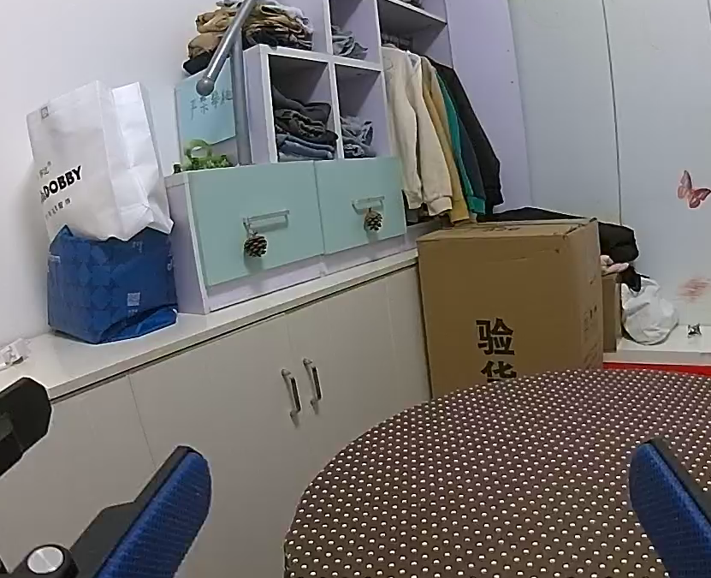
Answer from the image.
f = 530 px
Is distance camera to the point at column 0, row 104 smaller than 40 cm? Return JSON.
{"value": false}
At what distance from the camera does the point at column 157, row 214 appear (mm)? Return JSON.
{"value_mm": 984}
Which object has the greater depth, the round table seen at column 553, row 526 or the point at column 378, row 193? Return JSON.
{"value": "point at column 378, row 193"}
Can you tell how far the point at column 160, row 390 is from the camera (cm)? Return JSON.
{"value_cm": 86}
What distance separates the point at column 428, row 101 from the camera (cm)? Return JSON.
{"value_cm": 157}
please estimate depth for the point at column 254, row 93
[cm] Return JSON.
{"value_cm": 119}
